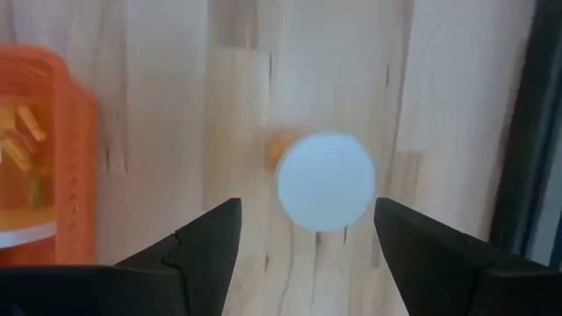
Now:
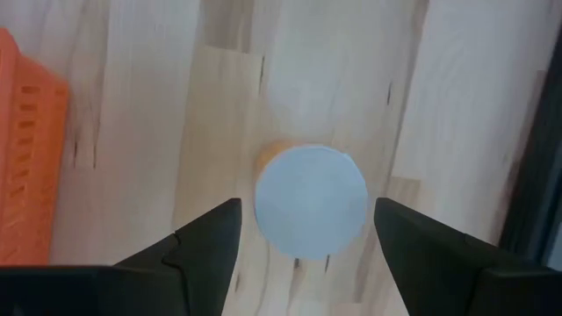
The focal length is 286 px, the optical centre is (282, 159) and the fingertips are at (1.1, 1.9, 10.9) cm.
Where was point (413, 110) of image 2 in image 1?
[410, 88]
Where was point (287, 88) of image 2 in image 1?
[294, 80]
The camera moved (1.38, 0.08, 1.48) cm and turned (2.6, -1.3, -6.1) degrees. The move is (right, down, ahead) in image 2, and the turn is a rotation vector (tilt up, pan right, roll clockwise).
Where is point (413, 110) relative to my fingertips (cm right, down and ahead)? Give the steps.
In image 1: (410, 88)
Lens distortion: small
With the camera's turn undone = (410, 88) rotated by (-2.6, 1.3, 6.1) degrees = (423, 115)
Parallax in x = 423 - 413 = 10 px
Pixels from centre = 423 - 282 = 141 px
Depth = (focal length · move right - pixels from centre · move ahead) / parallax = (286 · 1.38 - 141 · 1.48) / 10 = (394.68 - 208.68) / 10 = 186 / 10 = 18.6 cm
Right of the camera = (x - centre x) · depth / focal length = (413 - 282) · 18.6 / 286 = 8.5 cm
Down from the camera = (y - centre y) · depth / focal length = (110 - 159) · 18.6 / 286 = -3.2 cm
Offset = (right, down, depth) - fingertips = (8.5, -3.2, 18.6) - (1.1, 1.9, 10.9) = (7.4, -5.1, 7.7) cm
Would the fingertips close on that exact spot? no
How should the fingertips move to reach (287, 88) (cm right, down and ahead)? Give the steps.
In image 1: (294, 80)
Lens distortion: small
With the camera's turn undone = (294, 80) rotated by (-2.6, 1.3, 6.1) degrees = (308, 96)
Parallax in x = 308 - 287 = 21 px
Pixels from centre = 308 - 282 = 26 px
Depth = (focal length · move right - pixels from centre · move ahead) / parallax = (286 · 1.38 - 26 · 1.48) / 21 = (394.68 - 38.48) / 21 = 356.2 / 21 = 17.0 cm
Right of the camera = (x - centre x) · depth / focal length = (287 - 282) · 17.0 / 286 = 0.3 cm
Down from the camera = (y - centre y) · depth / focal length = (88 - 159) · 17.0 / 286 = -4.2 cm
Offset = (right, down, depth) - fingertips = (0.3, -4.2, 17.0) - (1.1, 1.9, 10.9) = (-0.8, -6.1, 6.1) cm
Would the fingertips close on that exact spot? no
